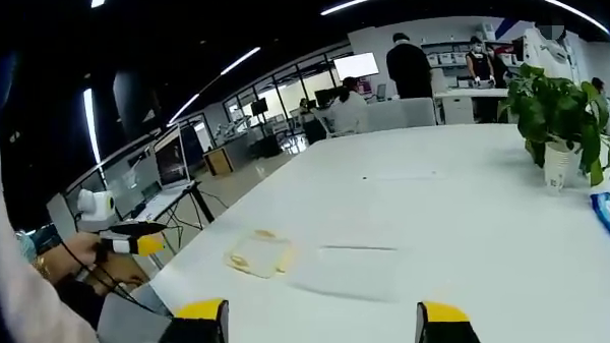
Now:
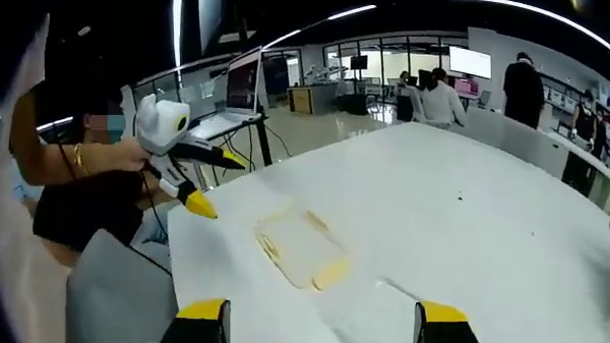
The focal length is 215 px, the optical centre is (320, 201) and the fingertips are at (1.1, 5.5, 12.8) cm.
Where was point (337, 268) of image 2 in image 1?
[290, 254]
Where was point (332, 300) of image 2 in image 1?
[295, 273]
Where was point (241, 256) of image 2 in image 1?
[220, 280]
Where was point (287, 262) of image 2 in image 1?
[254, 266]
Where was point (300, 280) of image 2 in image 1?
[267, 272]
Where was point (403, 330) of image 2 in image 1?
[352, 268]
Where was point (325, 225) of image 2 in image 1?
[272, 234]
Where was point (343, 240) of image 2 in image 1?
[287, 237]
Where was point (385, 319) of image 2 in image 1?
[336, 267]
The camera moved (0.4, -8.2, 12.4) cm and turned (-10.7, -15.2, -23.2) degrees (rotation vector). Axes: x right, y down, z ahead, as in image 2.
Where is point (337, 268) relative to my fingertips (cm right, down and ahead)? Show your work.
In image 1: (290, 254)
Lens distortion: small
Without the rotation = (290, 254) rotated by (10.7, 15.2, 23.2) degrees = (336, 209)
Parallax in y = 209 - 268 = -59 px
Pixels from centre = 209 - 201 = 8 px
Depth = (focal length × move down - pixels from centre × move ahead) / parallax = (215 × (-8.2) - 8 × 12.4) / (-59) = (-1763 - 99.2) / (-59) = -1862.2 / (-59) = 31.6 cm
Right of the camera ≈ 2.6 cm
Down from the camera ≈ 10.3 cm
Offset = (right, down, depth) - fingertips = (2.6, 10.3, 31.6) - (1.1, 5.5, 12.8) = (1.5, 4.8, 18.8) cm
Would closing now pinch that exact spot? no
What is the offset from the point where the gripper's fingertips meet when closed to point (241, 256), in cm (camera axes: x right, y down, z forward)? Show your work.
In image 1: (220, 280)
Lens distortion: significant, but it mostly cancels in the depth
Without the rotation = (220, 280) rotated by (10.7, 15.2, 23.2) degrees = (272, 204)
Parallax in y = 204 - 256 = -52 px
Pixels from centre = 204 - 201 = 3 px
Depth = (focal length × move down - pixels from centre × move ahead) / parallax = (215 × (-8.2) - 3 × 12.4) / (-52) = (-1763 - 37.2) / (-52) = -1800.2 / (-52) = 34.6 cm
Right of the camera ≈ -13.6 cm
Down from the camera ≈ 9.7 cm
Offset = (right, down, depth) - fingertips = (-13.6, 9.7, 34.6) - (1.1, 5.5, 12.8) = (-14.7, 4.2, 21.8) cm
Would closing now pinch that exact spot? no
